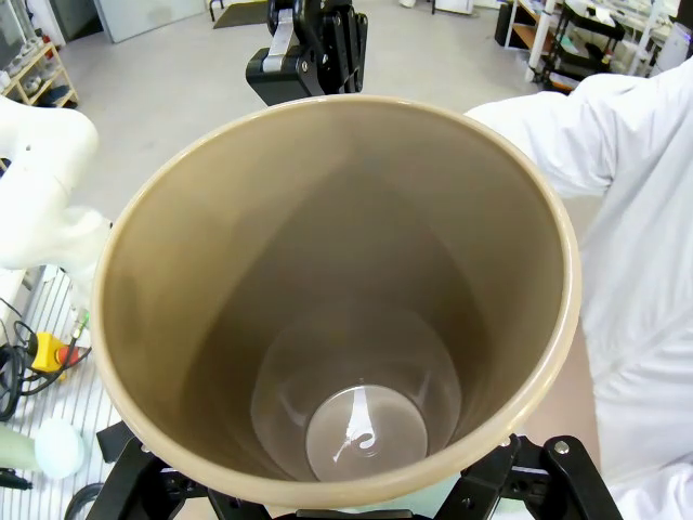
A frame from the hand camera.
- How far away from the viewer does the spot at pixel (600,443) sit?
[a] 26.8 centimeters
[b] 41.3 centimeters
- b
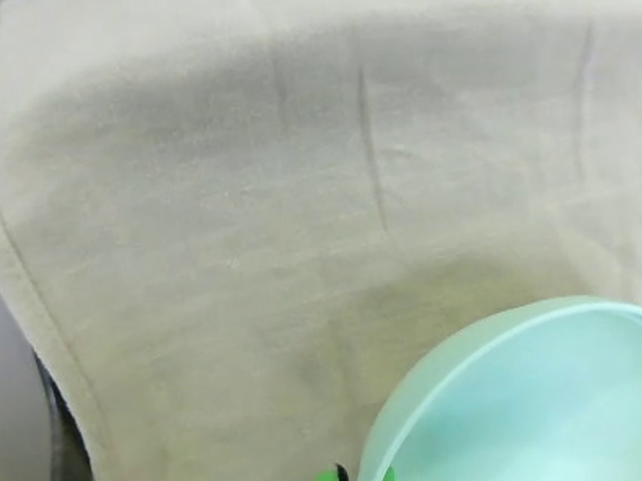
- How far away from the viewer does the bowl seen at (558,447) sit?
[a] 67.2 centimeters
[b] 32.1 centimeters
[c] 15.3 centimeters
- c
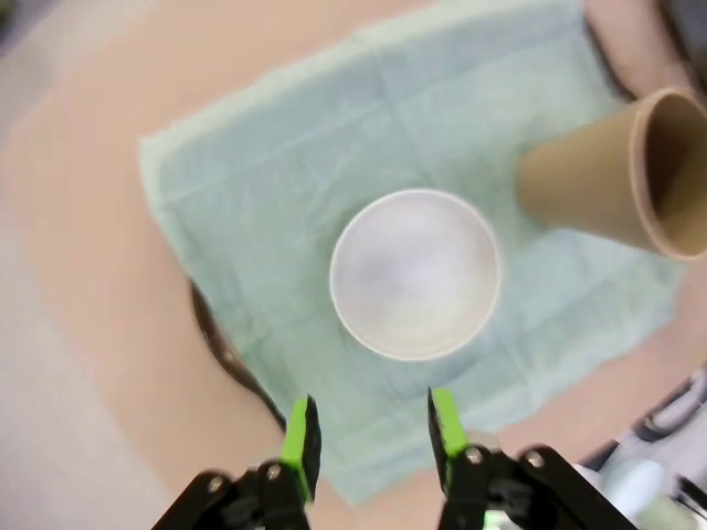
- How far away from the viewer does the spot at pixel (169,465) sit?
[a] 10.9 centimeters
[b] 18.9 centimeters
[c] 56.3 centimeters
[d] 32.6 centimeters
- d
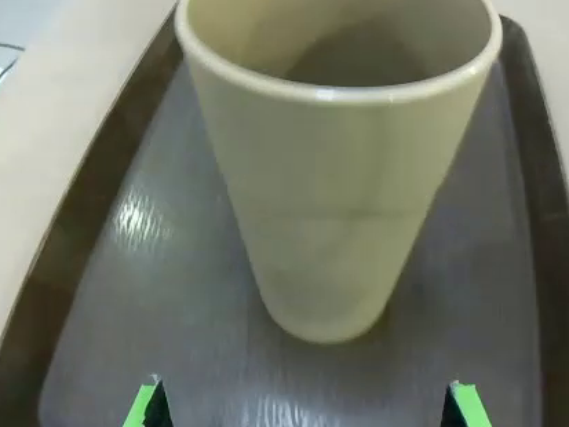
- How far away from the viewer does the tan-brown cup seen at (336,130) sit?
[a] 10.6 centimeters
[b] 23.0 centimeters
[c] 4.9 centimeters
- a
